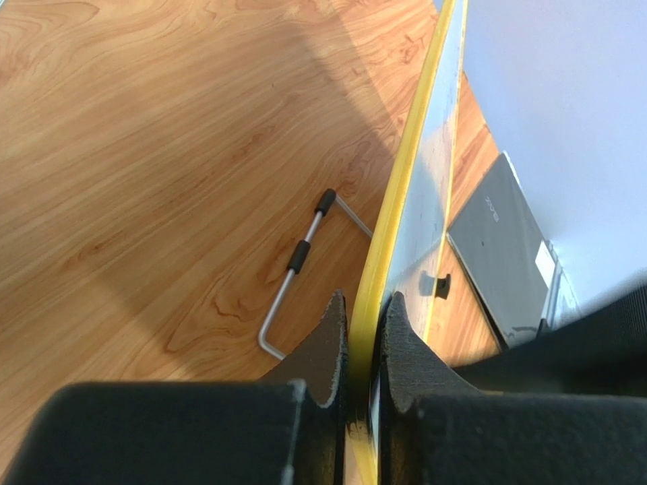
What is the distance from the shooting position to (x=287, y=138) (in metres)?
0.364

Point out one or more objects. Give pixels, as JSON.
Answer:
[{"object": "whiteboard", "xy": [427, 192]}]

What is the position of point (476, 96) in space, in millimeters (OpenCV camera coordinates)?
(255, -243, 707)

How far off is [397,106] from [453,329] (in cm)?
26.8

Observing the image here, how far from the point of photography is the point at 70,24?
25.9 cm

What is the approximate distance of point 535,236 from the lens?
745mm

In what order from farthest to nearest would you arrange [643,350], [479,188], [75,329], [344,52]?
[479,188]
[344,52]
[75,329]
[643,350]

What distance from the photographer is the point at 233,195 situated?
31.4 centimetres

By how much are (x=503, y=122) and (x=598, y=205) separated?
220 mm

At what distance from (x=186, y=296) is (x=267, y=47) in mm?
222

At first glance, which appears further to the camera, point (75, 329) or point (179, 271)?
point (179, 271)

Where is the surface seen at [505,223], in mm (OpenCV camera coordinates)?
(284, -30, 659)

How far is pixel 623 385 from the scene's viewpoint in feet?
0.460

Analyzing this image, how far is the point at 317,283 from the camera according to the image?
35.4cm

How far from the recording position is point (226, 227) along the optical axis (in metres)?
0.305

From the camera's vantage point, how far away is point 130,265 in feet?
0.834

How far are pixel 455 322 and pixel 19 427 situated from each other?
1.368 ft

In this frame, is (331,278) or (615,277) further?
(615,277)
